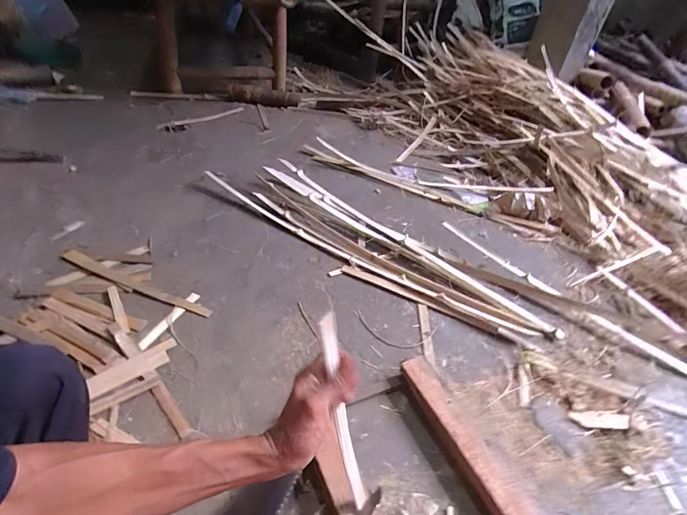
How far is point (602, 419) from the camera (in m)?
0.710
